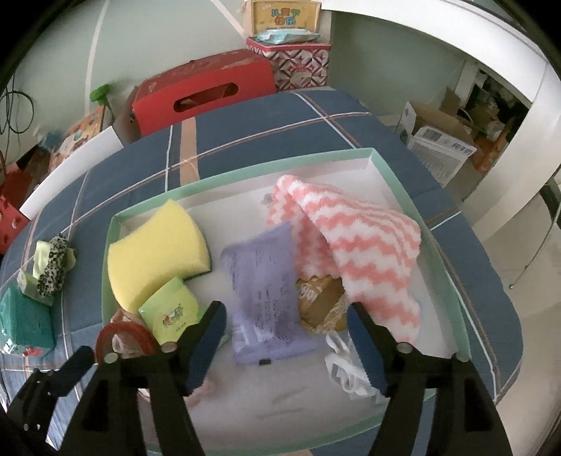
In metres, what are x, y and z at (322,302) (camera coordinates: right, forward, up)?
(0.027, 0.148, -0.039)

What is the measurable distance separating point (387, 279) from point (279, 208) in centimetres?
11.7

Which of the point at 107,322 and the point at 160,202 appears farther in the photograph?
the point at 160,202

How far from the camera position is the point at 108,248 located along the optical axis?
0.163m

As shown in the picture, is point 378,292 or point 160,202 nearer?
point 378,292

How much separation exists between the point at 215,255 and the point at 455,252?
246 millimetres

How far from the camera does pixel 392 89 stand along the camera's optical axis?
2.536ft

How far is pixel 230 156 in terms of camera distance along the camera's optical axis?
0.246 meters

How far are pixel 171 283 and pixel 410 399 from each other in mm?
166

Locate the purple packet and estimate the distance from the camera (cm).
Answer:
[267, 291], 14.2 cm

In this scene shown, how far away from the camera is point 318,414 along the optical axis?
12.8 cm

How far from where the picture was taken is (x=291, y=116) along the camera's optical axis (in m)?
0.283

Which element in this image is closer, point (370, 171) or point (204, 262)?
point (204, 262)

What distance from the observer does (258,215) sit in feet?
0.654

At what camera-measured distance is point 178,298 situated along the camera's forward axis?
14.5 centimetres

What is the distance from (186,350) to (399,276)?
0.126 metres

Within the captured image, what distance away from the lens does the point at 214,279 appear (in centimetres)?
17.5

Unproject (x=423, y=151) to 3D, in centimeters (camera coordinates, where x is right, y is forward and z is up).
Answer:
(36.5, 43.8, 25.2)
